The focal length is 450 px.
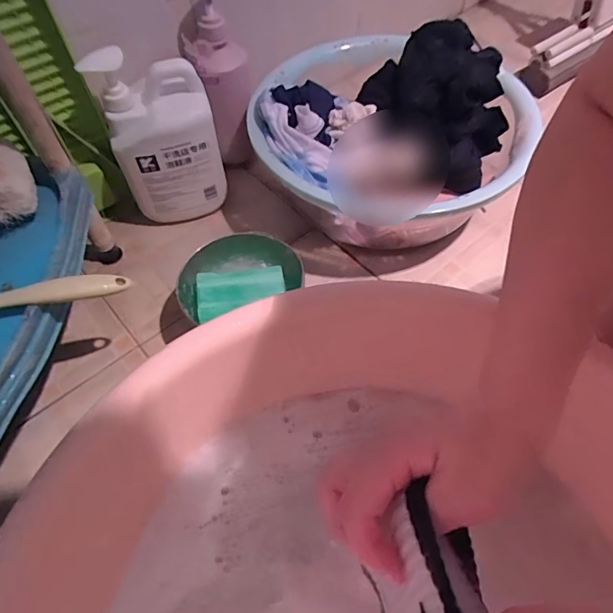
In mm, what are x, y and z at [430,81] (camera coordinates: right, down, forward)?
(155, -281, 564)

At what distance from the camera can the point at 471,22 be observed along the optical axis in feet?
3.331

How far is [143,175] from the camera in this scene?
23.73 inches

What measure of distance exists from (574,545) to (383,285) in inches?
11.26

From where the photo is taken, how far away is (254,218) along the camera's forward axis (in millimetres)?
704

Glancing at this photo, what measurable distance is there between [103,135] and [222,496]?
1.649ft

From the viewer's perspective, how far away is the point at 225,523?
400 mm

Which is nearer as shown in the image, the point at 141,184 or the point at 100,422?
the point at 100,422

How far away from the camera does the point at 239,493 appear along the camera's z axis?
414mm

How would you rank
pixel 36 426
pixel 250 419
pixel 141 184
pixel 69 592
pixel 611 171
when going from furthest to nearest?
1. pixel 141 184
2. pixel 36 426
3. pixel 250 419
4. pixel 69 592
5. pixel 611 171

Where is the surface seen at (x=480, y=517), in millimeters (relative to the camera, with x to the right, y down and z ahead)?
(80, 97, 207)

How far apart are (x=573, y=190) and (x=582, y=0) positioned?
775 millimetres

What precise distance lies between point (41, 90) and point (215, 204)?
0.252 metres

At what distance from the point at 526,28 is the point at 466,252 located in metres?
0.635

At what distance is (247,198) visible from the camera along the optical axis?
2.396 feet

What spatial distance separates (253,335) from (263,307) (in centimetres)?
2.6

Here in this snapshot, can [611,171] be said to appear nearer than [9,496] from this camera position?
Yes

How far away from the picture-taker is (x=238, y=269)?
0.586 meters

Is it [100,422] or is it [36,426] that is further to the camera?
[36,426]

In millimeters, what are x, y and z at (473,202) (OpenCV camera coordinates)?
(192, -119, 517)

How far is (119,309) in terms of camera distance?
59.8 centimetres

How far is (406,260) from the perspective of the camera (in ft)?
2.100

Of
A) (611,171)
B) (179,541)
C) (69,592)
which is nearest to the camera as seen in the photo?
(611,171)
